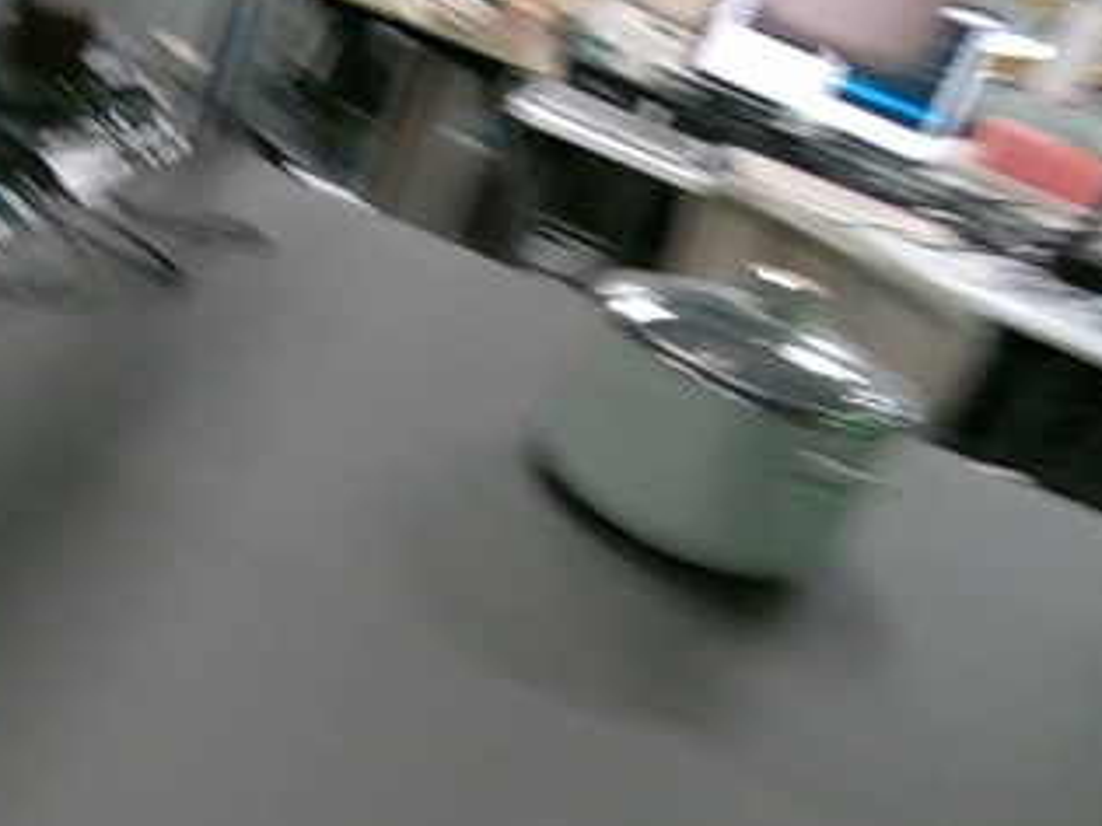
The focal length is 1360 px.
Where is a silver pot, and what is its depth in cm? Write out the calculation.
Location: (718, 425)
Edge pixels: (590, 344), (872, 485)
Size in the image = √((872 - 590)² + (485 - 344)²) = 315 px
True size ≈ 21.3 cm
Distance = focal length · true size / size in the image = 1360 · 21.3 / 315 = 92.0 cm
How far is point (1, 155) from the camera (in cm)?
109.5
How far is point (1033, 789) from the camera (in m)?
0.86
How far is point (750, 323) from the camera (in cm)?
95.5
